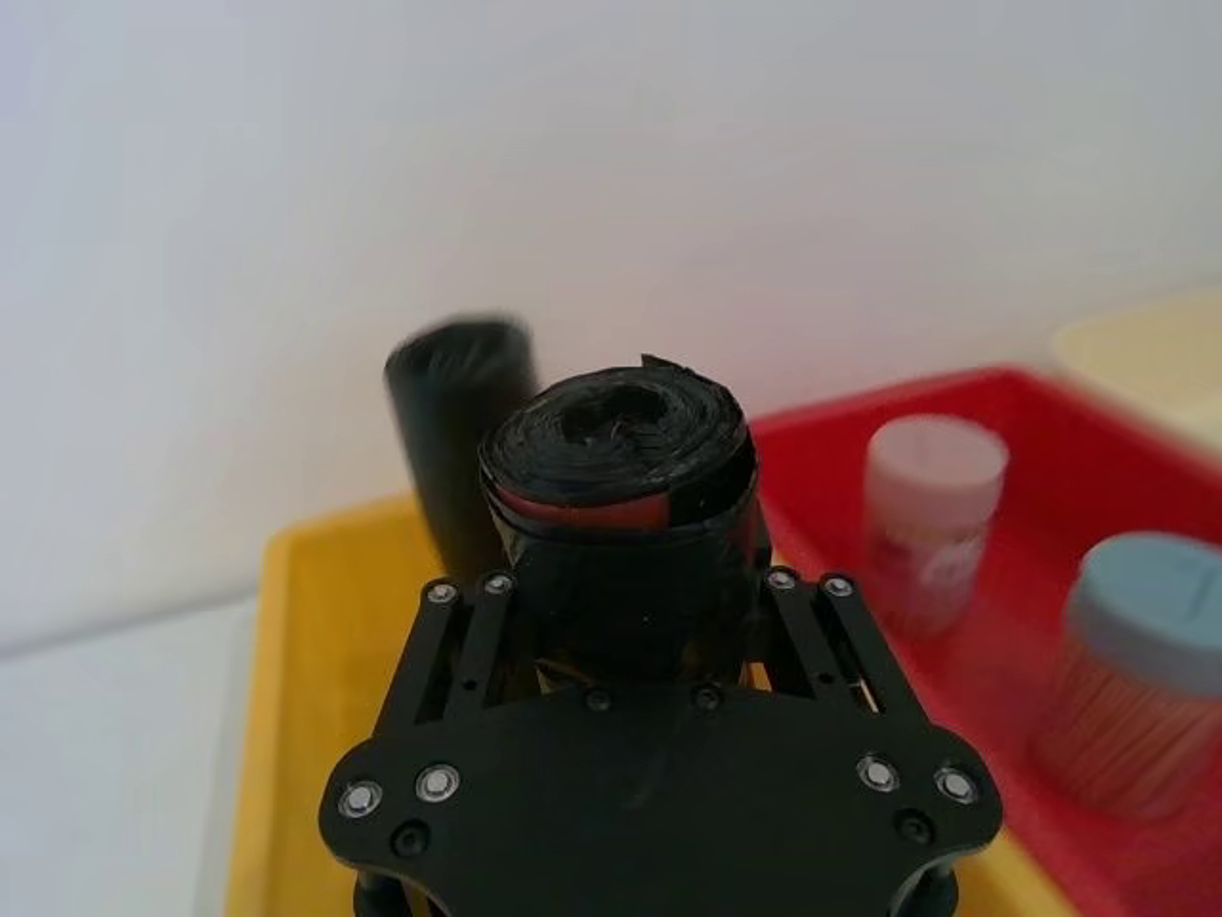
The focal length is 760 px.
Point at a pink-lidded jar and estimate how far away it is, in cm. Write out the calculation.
Location: (936, 467)
Edge pixels: (866, 513), (986, 537)
Apparent size = sqrt((986 - 866)^2 + (537 - 513)^2) = 122 px
Actual size ≈ 4.9 cm
Distance = focal length * actual size / apparent size = 760 * 4.9 / 122 = 30.5 cm
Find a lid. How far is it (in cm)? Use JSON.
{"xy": [1148, 593], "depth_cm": 23.3}
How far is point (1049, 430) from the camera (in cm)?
37.1
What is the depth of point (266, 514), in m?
0.371
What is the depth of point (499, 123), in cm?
31.9
